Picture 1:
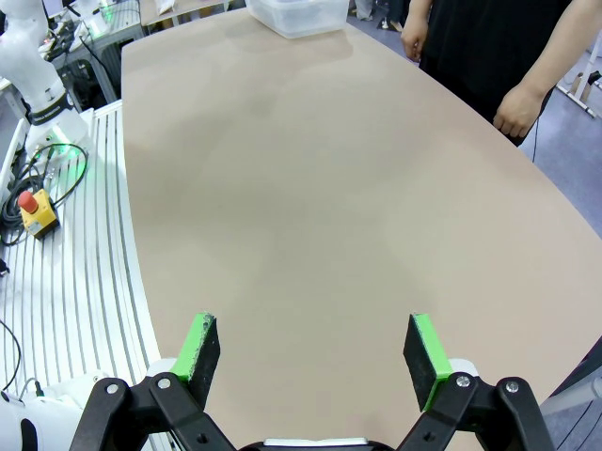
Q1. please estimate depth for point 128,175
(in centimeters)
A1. 48.0cm

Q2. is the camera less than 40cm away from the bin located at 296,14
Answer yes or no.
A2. No

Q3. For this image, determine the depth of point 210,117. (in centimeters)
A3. 54.9cm

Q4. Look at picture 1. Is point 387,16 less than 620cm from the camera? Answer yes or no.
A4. Yes

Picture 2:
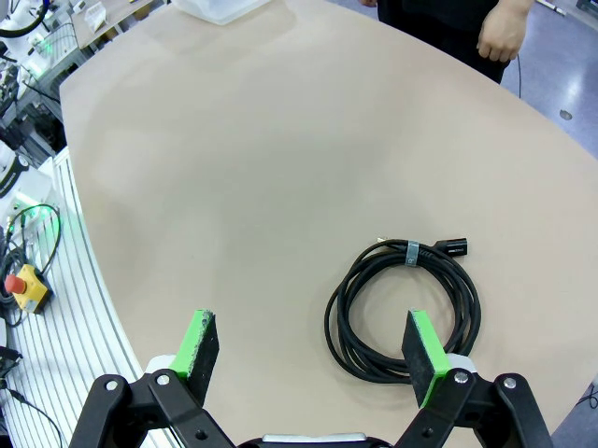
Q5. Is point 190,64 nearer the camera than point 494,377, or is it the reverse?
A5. Point 494,377

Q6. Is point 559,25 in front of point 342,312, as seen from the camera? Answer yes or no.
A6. No

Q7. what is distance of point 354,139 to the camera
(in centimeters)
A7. 40.1cm

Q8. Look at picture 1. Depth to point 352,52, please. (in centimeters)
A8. 67.1cm

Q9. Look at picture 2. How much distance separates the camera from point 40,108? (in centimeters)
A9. 172.5cm

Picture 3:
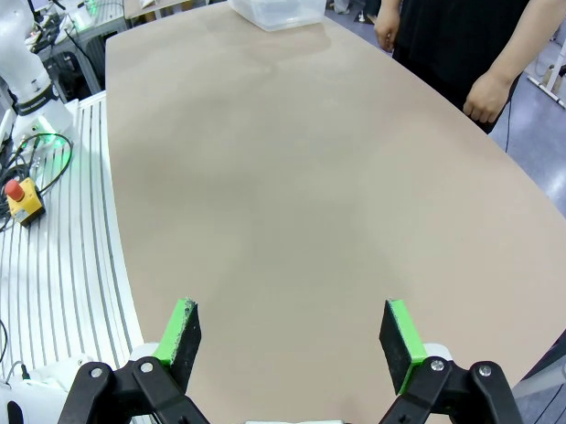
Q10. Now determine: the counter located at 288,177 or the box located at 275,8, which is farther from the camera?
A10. The box

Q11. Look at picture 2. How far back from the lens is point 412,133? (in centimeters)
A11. 38.7cm

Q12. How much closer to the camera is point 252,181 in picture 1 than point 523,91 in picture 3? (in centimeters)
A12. 175.8cm

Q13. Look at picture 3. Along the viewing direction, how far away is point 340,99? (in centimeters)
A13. 54.9cm

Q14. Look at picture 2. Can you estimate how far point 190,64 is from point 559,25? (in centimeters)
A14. 279.3cm

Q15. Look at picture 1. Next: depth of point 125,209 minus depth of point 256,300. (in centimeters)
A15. 27.5cm

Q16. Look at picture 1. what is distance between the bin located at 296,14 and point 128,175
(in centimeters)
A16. 51.5cm

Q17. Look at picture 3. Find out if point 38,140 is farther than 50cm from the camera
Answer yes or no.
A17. Yes

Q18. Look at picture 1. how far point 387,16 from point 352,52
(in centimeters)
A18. 287.7cm

